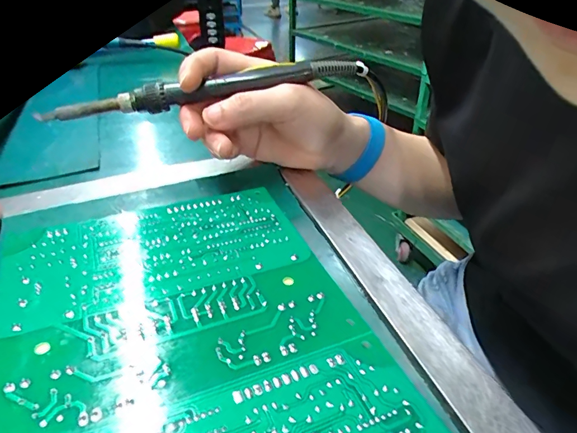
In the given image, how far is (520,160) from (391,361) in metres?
0.132

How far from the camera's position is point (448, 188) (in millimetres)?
385

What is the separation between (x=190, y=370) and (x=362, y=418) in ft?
0.223

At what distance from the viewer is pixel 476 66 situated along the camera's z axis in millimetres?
258

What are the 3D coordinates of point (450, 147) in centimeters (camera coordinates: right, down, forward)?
(11.5, -4.9, 29.1)

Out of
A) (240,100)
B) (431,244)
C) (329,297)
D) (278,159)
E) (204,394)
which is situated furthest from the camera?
(431,244)

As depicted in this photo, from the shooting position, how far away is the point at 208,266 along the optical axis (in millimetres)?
213

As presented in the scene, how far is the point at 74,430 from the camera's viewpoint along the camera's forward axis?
0.462 ft

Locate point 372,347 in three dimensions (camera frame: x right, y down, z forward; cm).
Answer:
(3.5, 5.5, 17.4)

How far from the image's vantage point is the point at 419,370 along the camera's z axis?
0.610 feet

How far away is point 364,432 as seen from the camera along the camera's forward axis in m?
0.145

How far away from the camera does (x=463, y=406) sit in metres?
0.169

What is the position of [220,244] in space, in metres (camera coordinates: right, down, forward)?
(-0.038, 0.015, 0.228)

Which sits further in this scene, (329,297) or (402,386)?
(329,297)

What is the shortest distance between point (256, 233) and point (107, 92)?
1.199 feet

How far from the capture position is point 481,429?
0.161 meters

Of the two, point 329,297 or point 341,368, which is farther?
point 329,297

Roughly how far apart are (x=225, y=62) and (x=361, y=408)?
233mm

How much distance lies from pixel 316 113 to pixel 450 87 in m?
0.094

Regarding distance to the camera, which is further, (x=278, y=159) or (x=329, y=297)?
(x=278, y=159)

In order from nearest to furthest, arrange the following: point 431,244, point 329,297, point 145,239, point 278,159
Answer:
point 329,297
point 145,239
point 278,159
point 431,244

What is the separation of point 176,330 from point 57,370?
0.046 meters

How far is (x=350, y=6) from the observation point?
1493 mm
